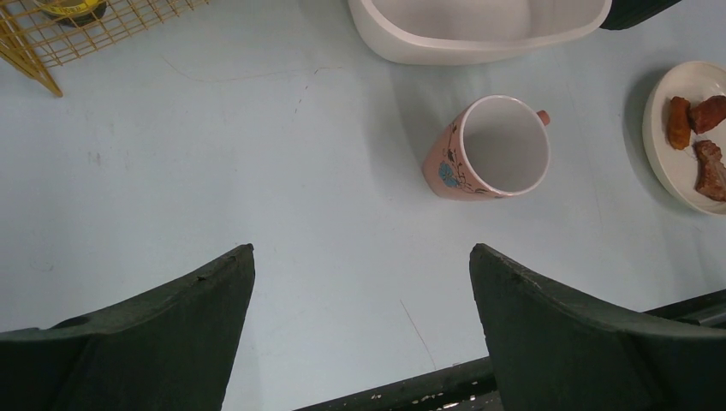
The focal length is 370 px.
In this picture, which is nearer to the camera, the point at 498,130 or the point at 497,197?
the point at 497,197

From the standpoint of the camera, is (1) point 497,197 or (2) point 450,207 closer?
(1) point 497,197

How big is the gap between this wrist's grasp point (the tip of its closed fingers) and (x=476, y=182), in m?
0.163

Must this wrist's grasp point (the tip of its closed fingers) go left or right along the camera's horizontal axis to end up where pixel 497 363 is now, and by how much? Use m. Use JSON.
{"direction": "right", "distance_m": 0.044}

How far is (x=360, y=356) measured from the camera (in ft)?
1.112

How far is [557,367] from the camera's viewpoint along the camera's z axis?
8.1cm

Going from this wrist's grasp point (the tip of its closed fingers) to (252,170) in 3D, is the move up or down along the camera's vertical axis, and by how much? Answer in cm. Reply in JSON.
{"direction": "up", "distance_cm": 5.1}

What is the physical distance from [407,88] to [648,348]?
36.0 centimetres

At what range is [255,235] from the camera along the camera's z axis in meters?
0.329

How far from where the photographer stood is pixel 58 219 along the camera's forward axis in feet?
0.960

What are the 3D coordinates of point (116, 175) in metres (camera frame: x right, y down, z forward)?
(-0.209, -0.026, 0.307)

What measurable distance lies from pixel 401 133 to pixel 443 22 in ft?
0.461

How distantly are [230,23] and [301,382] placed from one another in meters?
0.337

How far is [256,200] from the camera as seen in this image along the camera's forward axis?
13.11 inches

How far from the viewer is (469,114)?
0.297 m

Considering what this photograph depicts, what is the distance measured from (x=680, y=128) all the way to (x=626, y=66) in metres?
0.101

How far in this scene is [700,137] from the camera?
474 millimetres

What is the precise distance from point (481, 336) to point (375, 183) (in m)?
0.188

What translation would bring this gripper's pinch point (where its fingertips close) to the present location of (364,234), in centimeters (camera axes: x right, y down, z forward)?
(0.0, 0.8, 20.5)

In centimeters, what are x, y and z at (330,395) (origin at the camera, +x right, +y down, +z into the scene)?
(-3.2, 17.0, 32.8)

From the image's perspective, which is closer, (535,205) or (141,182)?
(141,182)

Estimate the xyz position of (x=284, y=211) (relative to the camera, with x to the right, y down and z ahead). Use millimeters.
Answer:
(-74, 6, 338)

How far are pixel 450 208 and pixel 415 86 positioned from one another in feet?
0.436

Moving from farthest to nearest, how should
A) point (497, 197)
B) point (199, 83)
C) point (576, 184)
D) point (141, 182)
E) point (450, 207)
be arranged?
point (576, 184), point (450, 207), point (199, 83), point (141, 182), point (497, 197)

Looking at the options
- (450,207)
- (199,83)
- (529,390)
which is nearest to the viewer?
(529,390)

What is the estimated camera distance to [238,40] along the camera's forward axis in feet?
1.138

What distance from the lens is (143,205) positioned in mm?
309
